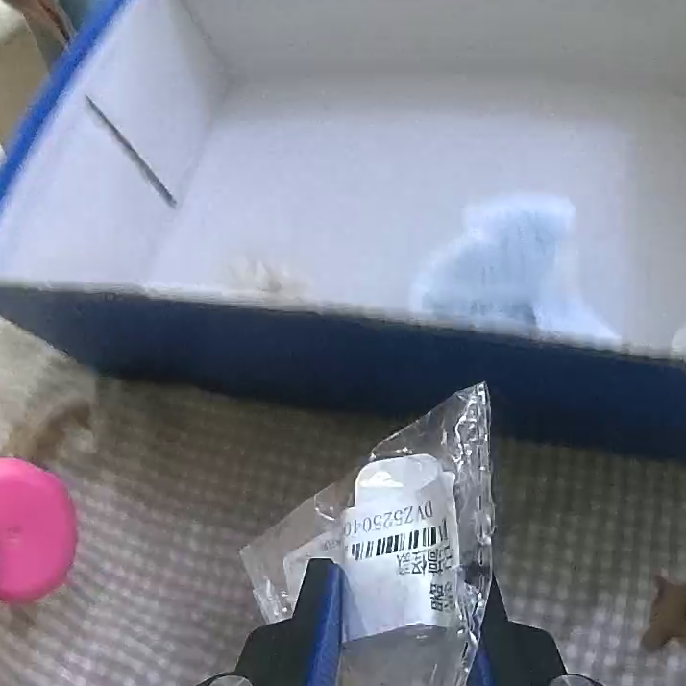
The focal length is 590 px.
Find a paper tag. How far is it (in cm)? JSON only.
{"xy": [398, 529], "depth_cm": 12.3}
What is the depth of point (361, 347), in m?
0.16
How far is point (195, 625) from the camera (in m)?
0.20
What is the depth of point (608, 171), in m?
0.26
